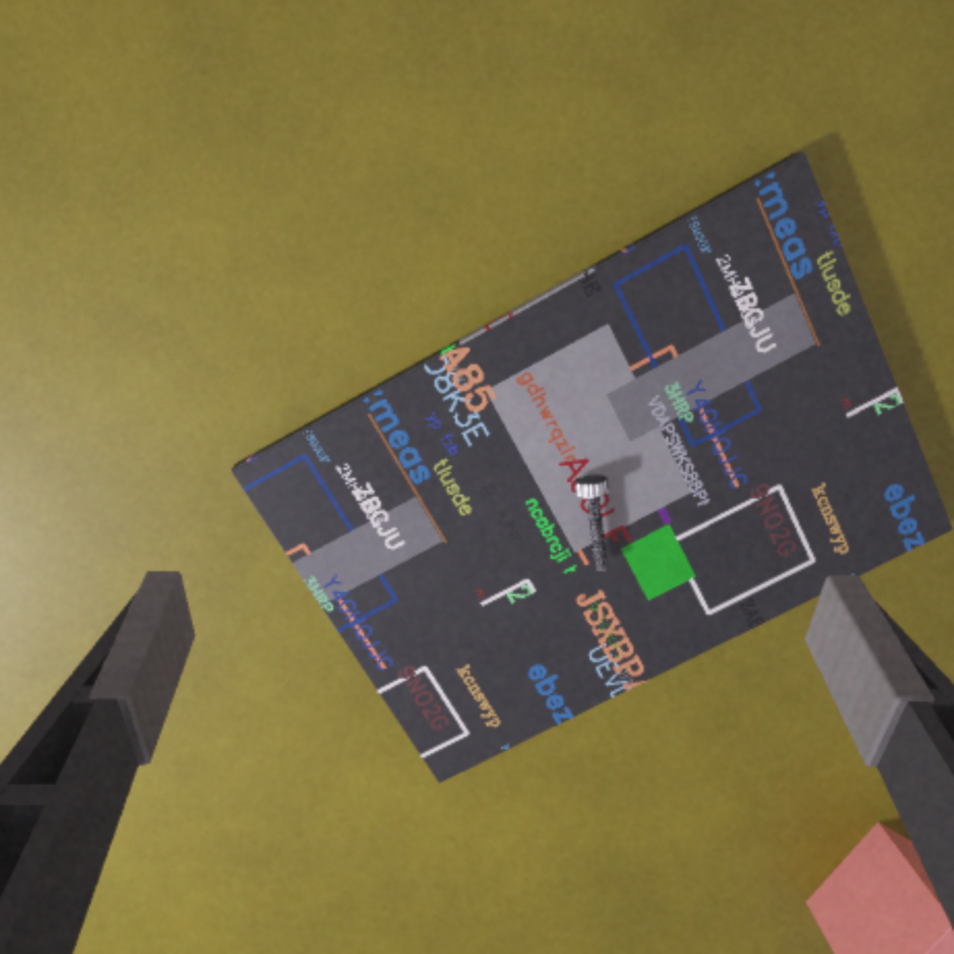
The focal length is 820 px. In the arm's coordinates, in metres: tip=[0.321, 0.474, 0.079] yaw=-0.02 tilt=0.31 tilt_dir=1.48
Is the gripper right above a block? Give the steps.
Block: at (884, 907)
Going straight down, the gripper lands at: (466, 410)
Offset right in the image ≈ 0.174 m
Offset up in the image ≈ -0.204 m
Image right, in the arm's axes = (cos(yaw), sin(yaw)) = (cos(-0.02), sin(-0.02)) = (1.000, -0.020)
Image up, in the arm's axes = (-sin(yaw), cos(yaw)) = (0.020, 1.000)
Move = offset right × image right + offset up × image up = 0.174 × (1.000, -0.020) + (-0.204) × (0.020, 1.000) = (0.170, -0.207) m
Target = tip + move = (0.321, 0.474) + (0.170, -0.207) = (0.491, 0.267) m
Length of the move = √(0.170² + (-0.207)²) = 0.268 m
Lined up (within 0.02 m)? 0.268 ≥ 0.02, so no
